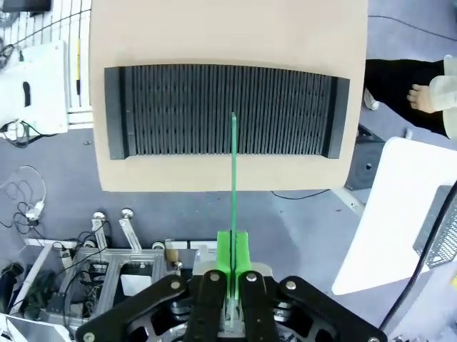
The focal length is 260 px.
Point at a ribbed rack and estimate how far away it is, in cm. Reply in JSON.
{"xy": [179, 107], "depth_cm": 46.7}
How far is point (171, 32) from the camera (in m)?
0.42
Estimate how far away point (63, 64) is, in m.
0.51
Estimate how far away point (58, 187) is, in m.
1.39
